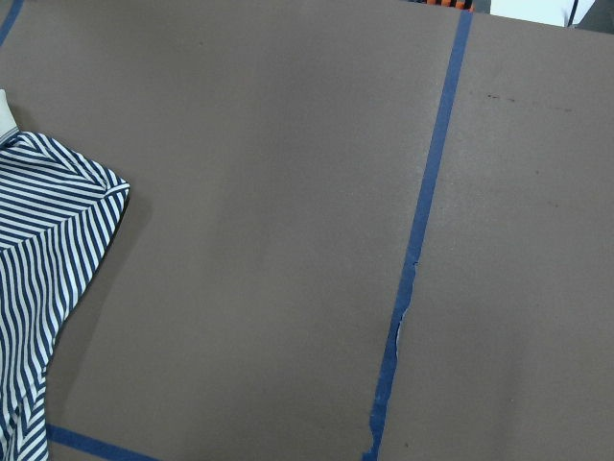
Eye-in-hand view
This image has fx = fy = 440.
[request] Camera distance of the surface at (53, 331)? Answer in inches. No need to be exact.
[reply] 13
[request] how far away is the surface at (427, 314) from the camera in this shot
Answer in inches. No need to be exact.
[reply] 12
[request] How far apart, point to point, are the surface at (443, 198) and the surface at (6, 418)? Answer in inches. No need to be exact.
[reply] 13
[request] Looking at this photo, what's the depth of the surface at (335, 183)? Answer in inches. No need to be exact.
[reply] 13
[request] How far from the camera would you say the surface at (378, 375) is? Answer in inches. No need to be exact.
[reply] 12
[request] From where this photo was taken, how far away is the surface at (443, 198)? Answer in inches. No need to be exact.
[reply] 13
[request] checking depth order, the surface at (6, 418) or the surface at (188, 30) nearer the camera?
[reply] surface at (6, 418)
